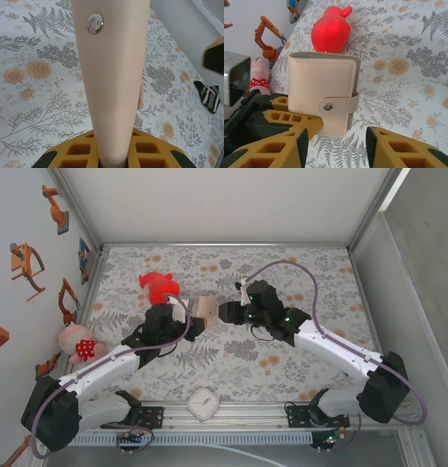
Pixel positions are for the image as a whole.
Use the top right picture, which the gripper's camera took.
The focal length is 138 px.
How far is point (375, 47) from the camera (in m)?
0.354
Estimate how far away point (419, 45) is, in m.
0.298
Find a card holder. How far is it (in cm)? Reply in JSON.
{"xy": [320, 84], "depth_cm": 14.0}
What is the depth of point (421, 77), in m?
0.274
